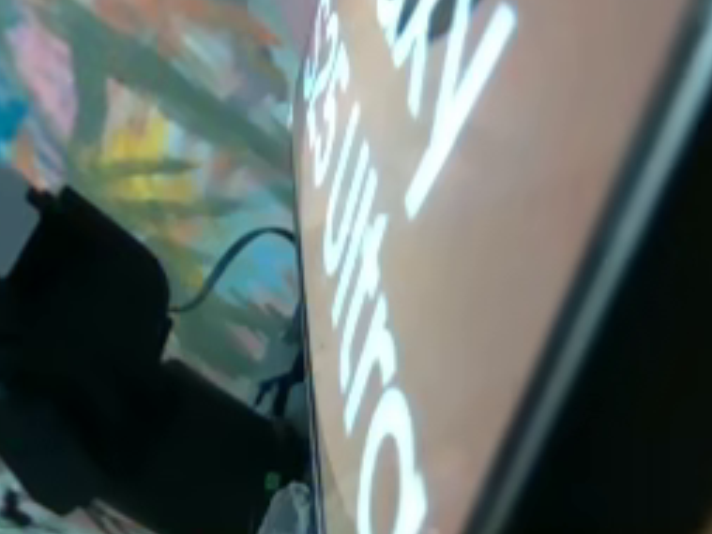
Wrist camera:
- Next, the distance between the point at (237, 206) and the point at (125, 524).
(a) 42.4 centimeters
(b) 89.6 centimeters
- b
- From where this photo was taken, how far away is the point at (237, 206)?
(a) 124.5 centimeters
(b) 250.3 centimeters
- a
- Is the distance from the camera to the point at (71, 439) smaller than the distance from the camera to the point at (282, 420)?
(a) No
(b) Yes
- b
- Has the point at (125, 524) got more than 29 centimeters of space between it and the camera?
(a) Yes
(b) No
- a
